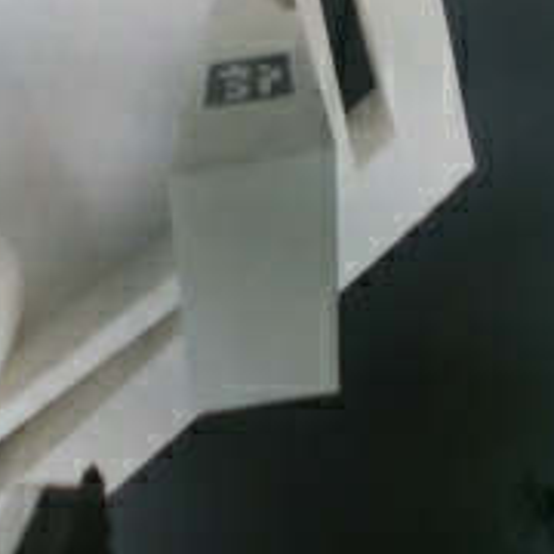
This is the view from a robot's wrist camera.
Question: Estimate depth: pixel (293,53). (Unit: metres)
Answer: 0.118

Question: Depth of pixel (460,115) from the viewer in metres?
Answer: 0.149

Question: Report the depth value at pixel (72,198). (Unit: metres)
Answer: 0.175

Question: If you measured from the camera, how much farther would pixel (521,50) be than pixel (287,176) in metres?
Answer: 0.090

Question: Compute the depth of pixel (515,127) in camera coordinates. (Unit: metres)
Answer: 0.183

